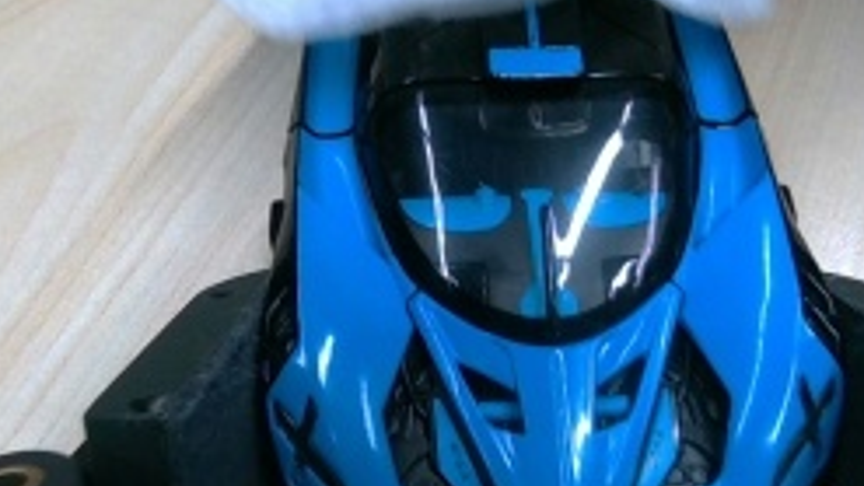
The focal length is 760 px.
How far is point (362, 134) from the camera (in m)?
0.085
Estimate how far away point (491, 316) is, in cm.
7.6
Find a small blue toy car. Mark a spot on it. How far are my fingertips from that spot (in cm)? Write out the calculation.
Where the fingertips would meet: pixel (544, 312), depth ≈ 11.2 cm
Small blue toy car: pixel (550, 368), depth ≈ 7.4 cm
Ahead = object depth - fingertip depth = 7.4 - 11.2 = -3.8 cm
Right of the fingertips ≈ -0.3 cm
Down from the fingertips ≈ 0.3 cm
Total distance = sqrt(ahead^2 + right^2 + down^2) = sqrt((-3.8)^2 + (-0.3)^2 + 0.3^2) = 3.8 cm
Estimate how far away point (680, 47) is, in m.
0.089
